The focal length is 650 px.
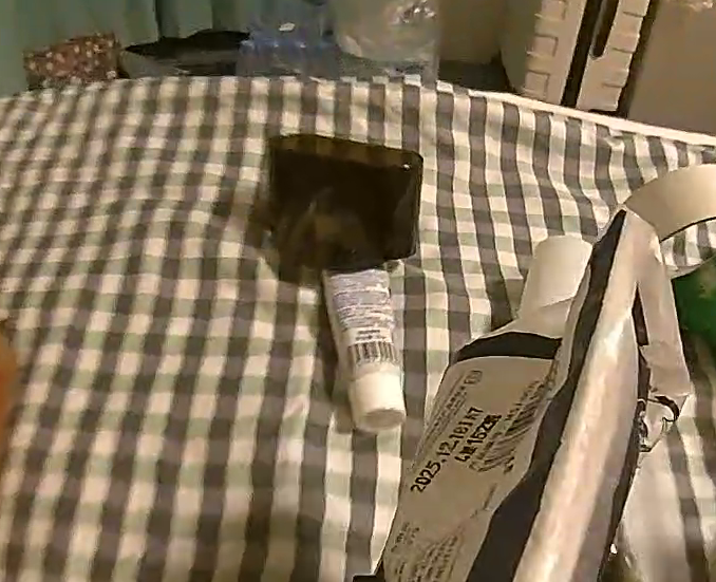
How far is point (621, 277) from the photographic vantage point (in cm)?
10.1

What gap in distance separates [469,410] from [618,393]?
29 mm

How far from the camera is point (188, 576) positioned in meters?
0.200

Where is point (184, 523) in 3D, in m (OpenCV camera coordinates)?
(-0.063, 0.079, 0.214)

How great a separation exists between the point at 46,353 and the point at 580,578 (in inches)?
9.97

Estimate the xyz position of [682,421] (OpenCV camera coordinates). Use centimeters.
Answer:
(13.8, 5.2, 24.9)

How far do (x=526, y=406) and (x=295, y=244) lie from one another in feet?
0.658

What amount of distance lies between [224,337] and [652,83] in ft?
5.254

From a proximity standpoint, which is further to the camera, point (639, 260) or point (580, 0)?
point (580, 0)

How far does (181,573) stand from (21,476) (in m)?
0.079

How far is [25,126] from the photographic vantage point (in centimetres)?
36.7

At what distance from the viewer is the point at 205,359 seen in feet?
0.861

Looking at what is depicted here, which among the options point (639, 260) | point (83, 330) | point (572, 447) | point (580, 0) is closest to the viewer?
point (572, 447)

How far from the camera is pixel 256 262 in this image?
11.57 inches

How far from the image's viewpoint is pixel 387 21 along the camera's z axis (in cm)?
136.3

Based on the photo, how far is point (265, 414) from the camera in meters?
0.244

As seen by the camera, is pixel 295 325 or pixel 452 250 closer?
pixel 295 325

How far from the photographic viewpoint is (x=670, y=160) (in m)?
0.355

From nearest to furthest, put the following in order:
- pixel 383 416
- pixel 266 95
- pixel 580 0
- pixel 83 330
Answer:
1. pixel 383 416
2. pixel 83 330
3. pixel 266 95
4. pixel 580 0

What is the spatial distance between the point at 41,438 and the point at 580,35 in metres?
1.561

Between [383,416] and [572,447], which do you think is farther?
[383,416]

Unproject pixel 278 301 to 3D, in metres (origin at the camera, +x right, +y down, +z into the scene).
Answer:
(-0.034, 0.004, 0.281)

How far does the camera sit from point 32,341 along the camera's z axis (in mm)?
267
